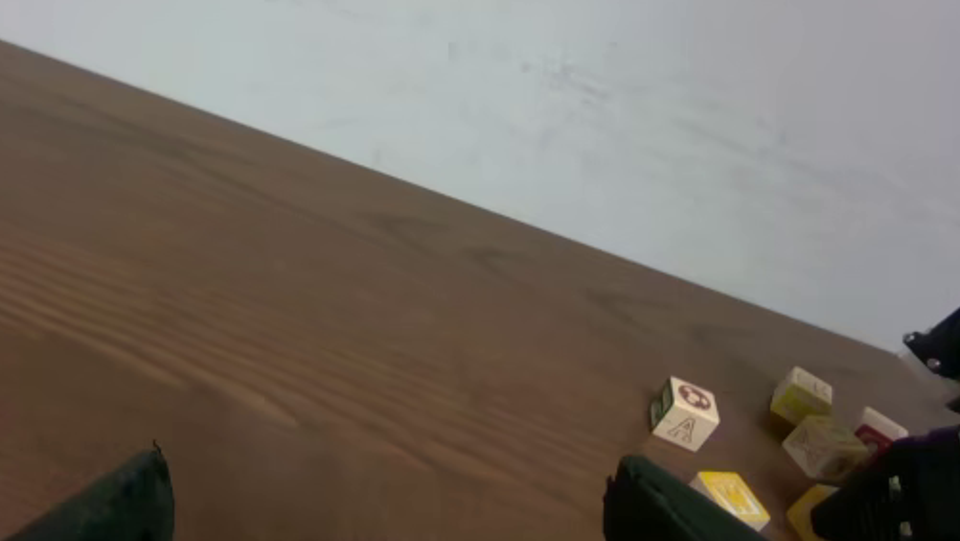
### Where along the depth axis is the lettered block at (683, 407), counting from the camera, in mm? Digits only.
385

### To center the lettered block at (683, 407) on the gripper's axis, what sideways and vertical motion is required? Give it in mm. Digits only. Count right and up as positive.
+181, -176

